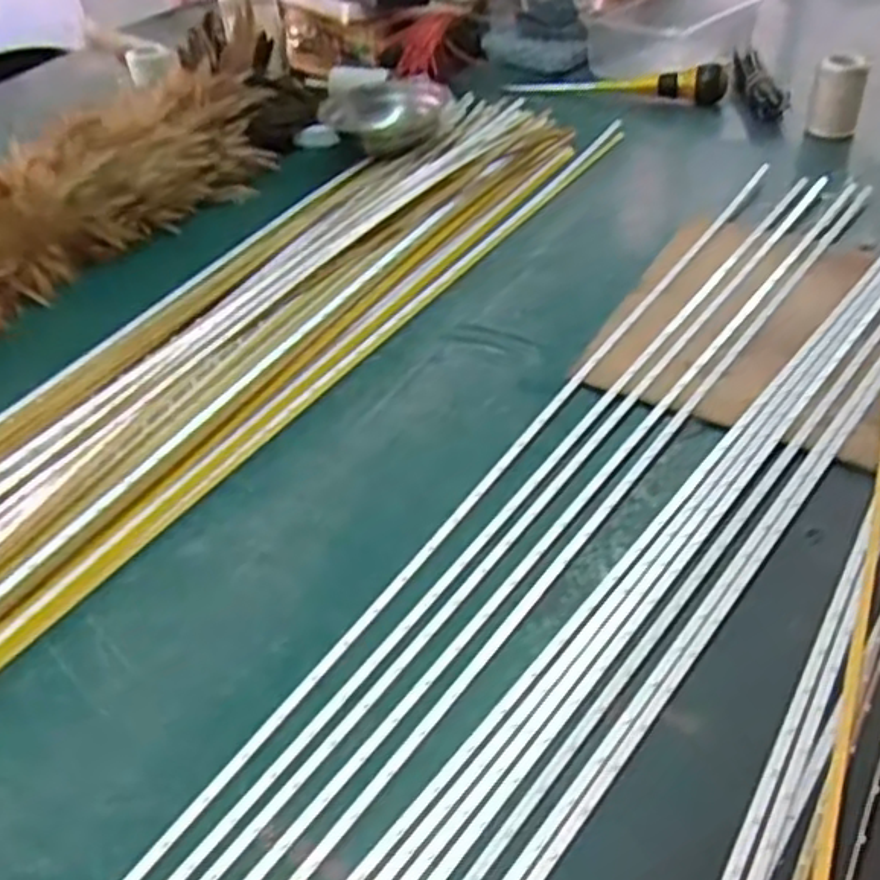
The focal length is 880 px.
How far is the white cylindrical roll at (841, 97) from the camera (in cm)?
82.5
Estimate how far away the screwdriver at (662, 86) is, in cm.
90.0
